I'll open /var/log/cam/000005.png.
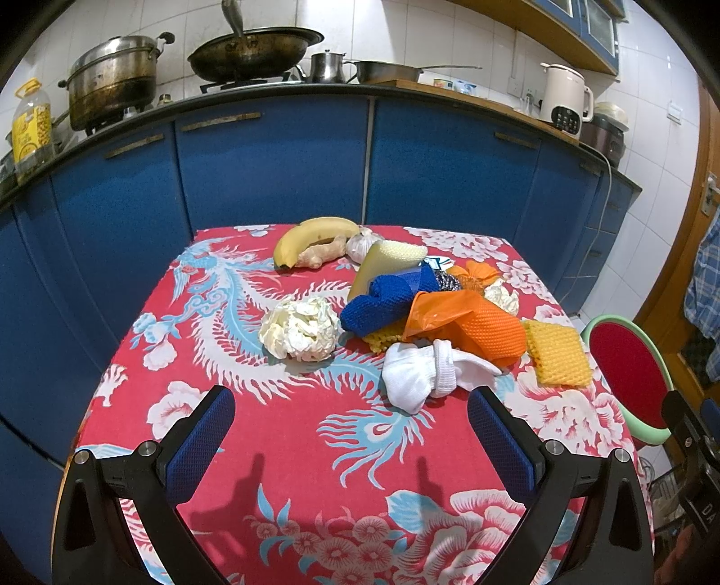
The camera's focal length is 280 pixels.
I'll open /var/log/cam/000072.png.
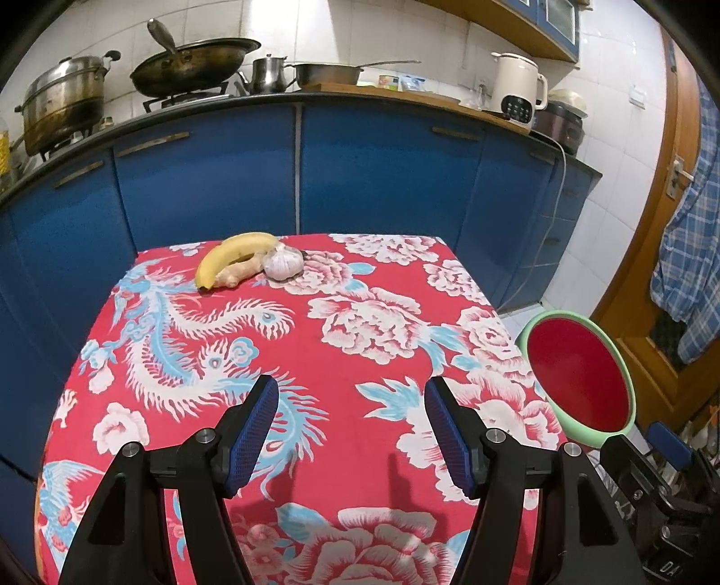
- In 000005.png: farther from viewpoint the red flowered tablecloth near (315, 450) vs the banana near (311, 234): The banana
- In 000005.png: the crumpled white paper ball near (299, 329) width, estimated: 7.0 cm
